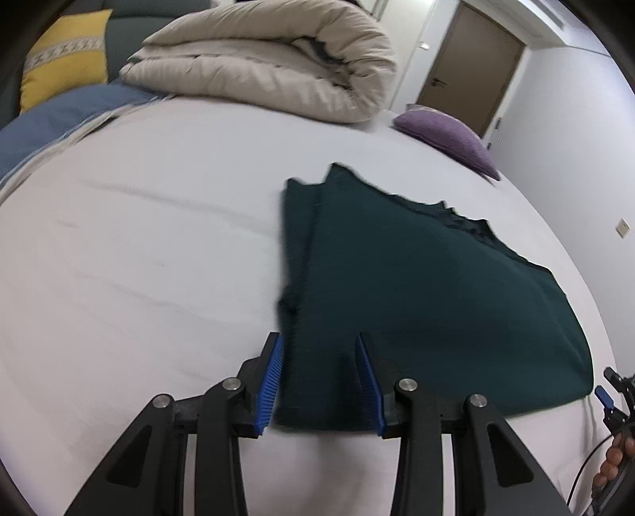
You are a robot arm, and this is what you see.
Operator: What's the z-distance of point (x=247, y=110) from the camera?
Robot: About 0.455 meters.
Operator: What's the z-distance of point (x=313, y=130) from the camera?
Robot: About 0.437 meters.
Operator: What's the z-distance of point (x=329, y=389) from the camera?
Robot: About 0.121 meters.
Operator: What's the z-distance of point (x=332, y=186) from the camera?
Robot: About 0.239 meters.
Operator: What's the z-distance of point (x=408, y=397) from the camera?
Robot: About 0.068 meters.
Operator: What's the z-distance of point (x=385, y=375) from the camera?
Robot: About 0.082 meters.
